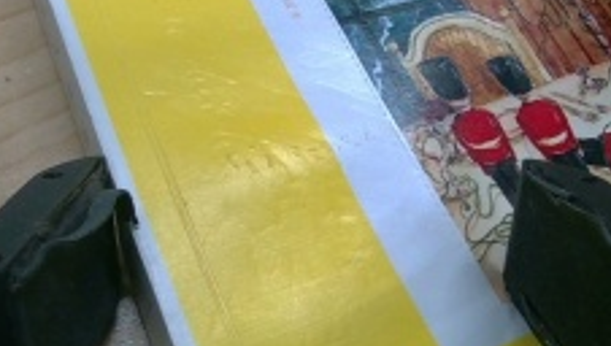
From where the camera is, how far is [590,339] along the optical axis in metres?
0.077

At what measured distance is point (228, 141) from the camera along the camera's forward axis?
97 millimetres

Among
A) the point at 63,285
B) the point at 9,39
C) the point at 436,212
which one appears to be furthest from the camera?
the point at 9,39

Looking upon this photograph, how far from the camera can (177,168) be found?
0.092 metres

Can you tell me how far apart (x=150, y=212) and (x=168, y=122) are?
0.017m

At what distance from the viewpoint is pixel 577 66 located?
0.125 m

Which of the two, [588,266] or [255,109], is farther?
[255,109]

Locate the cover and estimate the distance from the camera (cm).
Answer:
(271, 193), 9.4 cm

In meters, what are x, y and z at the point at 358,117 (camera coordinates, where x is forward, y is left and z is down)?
(0.106, -0.009, -0.010)

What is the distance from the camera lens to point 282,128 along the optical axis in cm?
10.1

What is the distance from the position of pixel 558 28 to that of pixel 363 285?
0.077m

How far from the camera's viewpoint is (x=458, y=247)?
0.321 ft

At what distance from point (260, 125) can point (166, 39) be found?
2.4 centimetres

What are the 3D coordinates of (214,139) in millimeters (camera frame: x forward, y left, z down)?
(97, 15, -5)

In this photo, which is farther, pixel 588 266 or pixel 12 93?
pixel 12 93

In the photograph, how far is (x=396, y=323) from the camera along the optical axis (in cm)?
8.8

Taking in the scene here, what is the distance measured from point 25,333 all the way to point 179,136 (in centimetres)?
4.2

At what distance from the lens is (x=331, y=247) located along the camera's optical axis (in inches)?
3.61
